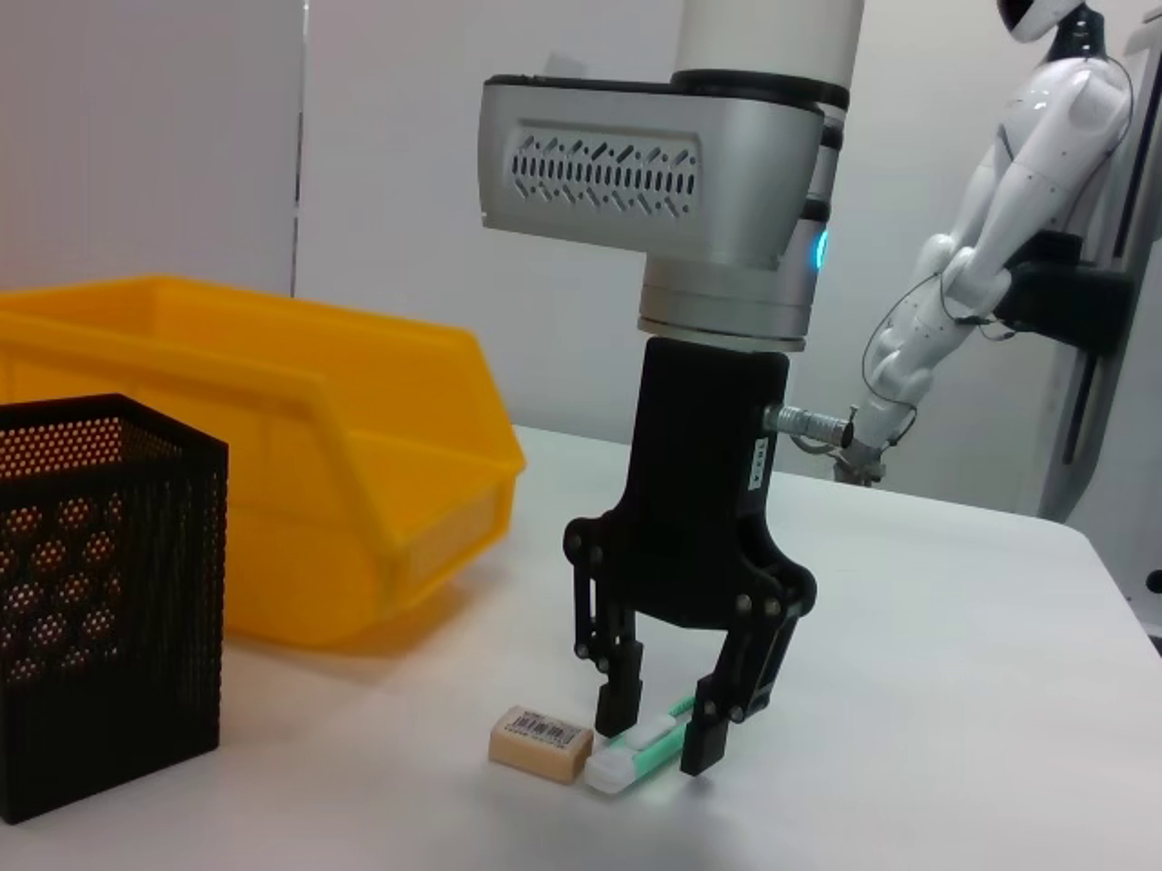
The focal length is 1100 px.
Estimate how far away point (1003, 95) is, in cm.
224.6
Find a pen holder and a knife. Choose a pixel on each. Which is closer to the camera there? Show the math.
Pen holder: pixel (100, 608), depth ≈ 33.3 cm
Knife: pixel (640, 752), depth ≈ 38.7 cm
Comparison: 33.3 < 38.7
Answer: pen holder
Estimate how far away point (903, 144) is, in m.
2.316
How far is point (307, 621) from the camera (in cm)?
44.7
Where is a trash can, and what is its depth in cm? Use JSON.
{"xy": [275, 456], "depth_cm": 42.7}
